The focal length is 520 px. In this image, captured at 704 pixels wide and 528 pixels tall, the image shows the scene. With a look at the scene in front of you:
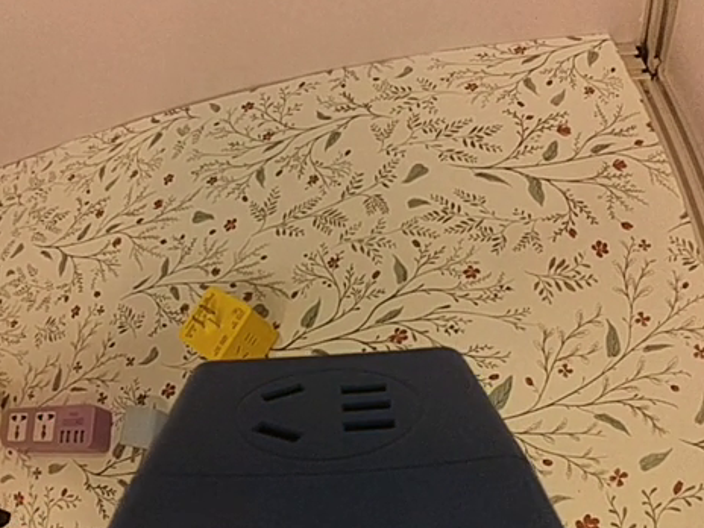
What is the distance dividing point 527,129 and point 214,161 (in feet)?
1.27

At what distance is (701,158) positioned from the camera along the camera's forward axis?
0.49 m

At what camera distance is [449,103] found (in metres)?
0.58

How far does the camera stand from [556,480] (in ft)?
1.22

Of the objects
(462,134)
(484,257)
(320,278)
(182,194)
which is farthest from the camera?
(182,194)

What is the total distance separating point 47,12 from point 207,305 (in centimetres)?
47.0

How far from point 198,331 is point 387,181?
9.96 inches

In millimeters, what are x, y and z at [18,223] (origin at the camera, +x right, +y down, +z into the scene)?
(-541, -68, 723)

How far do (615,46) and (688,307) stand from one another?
358mm

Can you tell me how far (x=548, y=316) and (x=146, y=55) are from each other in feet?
1.96

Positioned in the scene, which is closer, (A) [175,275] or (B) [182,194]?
(A) [175,275]

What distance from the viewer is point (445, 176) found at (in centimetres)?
53.7

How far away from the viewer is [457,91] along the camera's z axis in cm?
59.2

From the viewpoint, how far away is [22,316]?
620 mm

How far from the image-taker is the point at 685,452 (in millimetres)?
349

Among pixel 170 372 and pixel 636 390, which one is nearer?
pixel 636 390

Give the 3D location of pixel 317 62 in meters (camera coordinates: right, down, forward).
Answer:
(-0.044, -0.269, 0.660)

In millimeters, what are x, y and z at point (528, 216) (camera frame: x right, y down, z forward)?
(174, -47, 490)

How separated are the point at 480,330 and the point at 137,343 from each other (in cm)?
36.8

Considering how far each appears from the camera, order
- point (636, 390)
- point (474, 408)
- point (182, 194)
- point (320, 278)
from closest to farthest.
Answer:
point (474, 408)
point (636, 390)
point (320, 278)
point (182, 194)

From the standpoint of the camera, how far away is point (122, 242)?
2.052ft

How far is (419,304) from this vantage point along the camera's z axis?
1.569 ft

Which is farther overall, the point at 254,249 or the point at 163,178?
the point at 163,178
